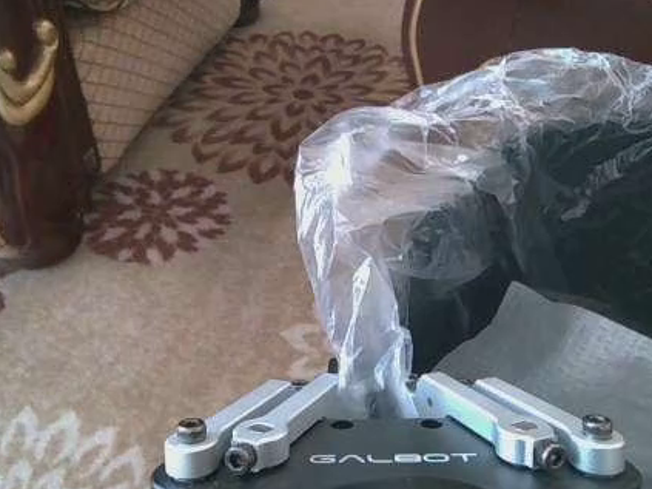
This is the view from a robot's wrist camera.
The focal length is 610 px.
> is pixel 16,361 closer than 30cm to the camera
no
